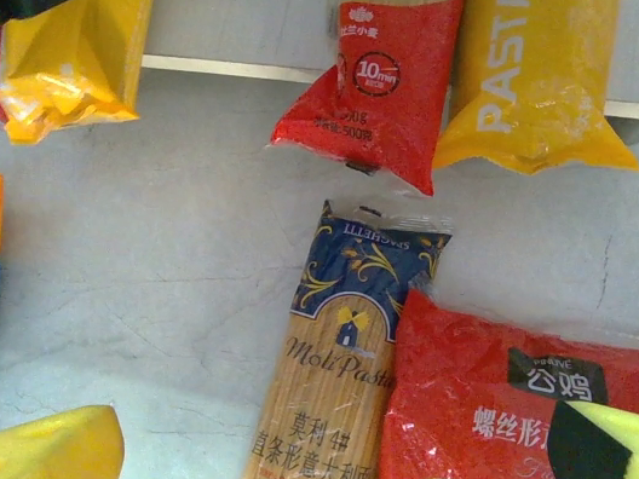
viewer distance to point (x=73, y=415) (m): 0.084
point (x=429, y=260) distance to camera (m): 0.281
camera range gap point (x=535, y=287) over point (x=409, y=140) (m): 0.077
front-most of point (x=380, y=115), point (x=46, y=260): point (x=380, y=115)
